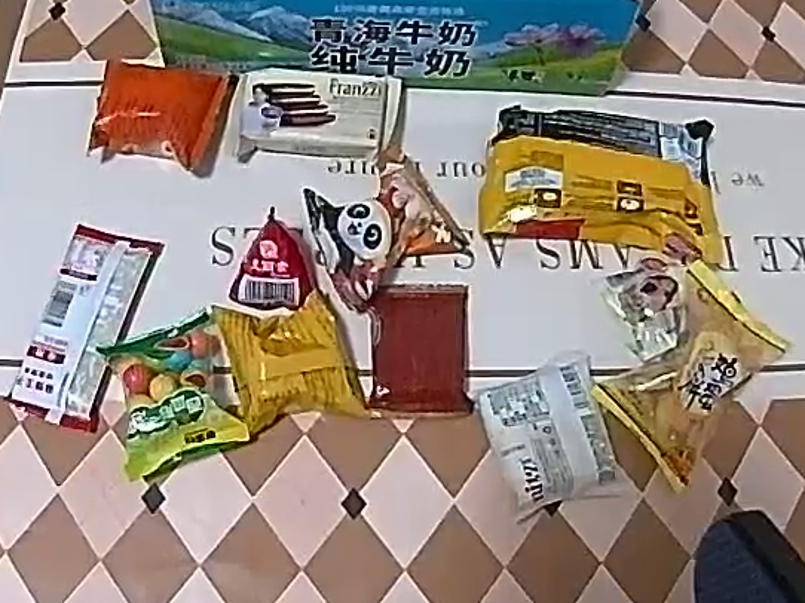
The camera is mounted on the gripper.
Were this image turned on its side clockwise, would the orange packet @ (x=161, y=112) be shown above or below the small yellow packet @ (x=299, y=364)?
Above.

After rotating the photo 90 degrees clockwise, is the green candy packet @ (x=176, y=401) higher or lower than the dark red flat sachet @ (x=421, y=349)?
Higher.

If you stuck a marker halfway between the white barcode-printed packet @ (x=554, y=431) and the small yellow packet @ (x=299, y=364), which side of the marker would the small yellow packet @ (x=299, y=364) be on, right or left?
Left.

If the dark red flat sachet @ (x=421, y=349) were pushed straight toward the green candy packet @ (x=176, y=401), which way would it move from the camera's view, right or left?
Left.

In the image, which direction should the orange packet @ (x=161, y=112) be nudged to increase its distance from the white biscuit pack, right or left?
Left.

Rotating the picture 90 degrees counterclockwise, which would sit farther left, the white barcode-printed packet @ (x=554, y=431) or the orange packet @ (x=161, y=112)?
The orange packet.

